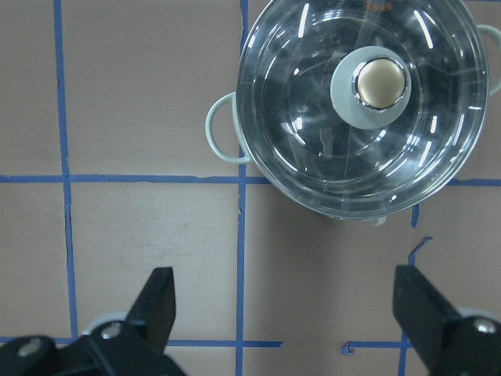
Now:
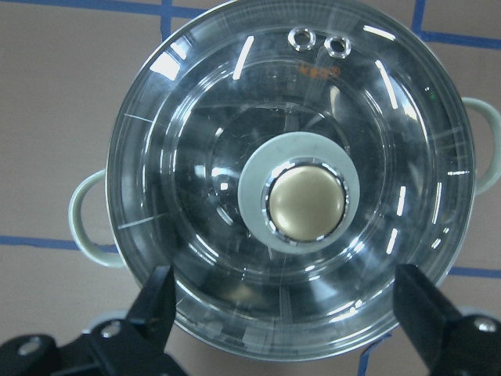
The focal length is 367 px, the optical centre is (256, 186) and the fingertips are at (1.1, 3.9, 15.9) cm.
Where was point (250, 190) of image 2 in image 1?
[339, 88]
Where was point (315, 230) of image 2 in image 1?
[388, 101]
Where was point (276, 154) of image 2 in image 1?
[355, 61]
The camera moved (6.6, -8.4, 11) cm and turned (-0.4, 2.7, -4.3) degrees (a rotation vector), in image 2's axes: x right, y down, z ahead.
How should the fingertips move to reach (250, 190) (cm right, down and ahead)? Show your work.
Match in image 1: (339, 88)
Lens distortion: small
With the camera's turn undone = (339, 88) rotated by (0.4, -2.7, 4.3) degrees = (328, 92)
Shift in y = 92 - 190 = -98 px
Pixels from centre = 92 - 186 = -94 px
Depth = (focal length * move down - pixels from centre * move ahead) / shift = (367 * (-8.4) - (-94) * 11) / (-98) = (-3082.8 - (-1034)) / (-98) = -2048.8 / (-98) = 20.9 cm
Right of the camera = (x - centre x) * depth / focal length = (250 - 256) * 20.9 / 367 = -0.3 cm
Down from the camera = (y - centre y) * depth / focal length = (190 - 186) * 20.9 / 367 = 0.2 cm
From the fingertips = (right, down, depth) - fingertips = (-0.3, 0.2, 20.9) - (1.1, 3.9, 15.9) = (-1.4, -3.7, 5.0) cm
Between the fingers? no
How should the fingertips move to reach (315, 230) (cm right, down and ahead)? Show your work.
Match in image 1: (388, 101)
Lens distortion: small
With the camera's turn undone = (388, 101) rotated by (0.4, -2.7, 4.3) degrees = (375, 109)
Shift in y = 109 - 230 = -121 px
Pixels from centre = 109 - 186 = -77 px
Depth = (focal length * move down - pixels from centre * move ahead) / shift = (367 * (-8.4) - (-77) * 11) / (-121) = (-3082.8 - (-847)) / (-121) = -2235.8 / (-121) = 18.5 cm
Right of the camera = (x - centre x) * depth / focal length = (315 - 256) * 18.5 / 367 = 3.0 cm
Down from the camera = (y - centre y) * depth / focal length = (230 - 186) * 18.5 / 367 = 2.2 cm
From the fingertips = (right, down, depth) - fingertips = (3.0, 2.2, 18.5) - (1.1, 3.9, 15.9) = (1.9, -1.7, 2.6) cm
Between the fingers? no
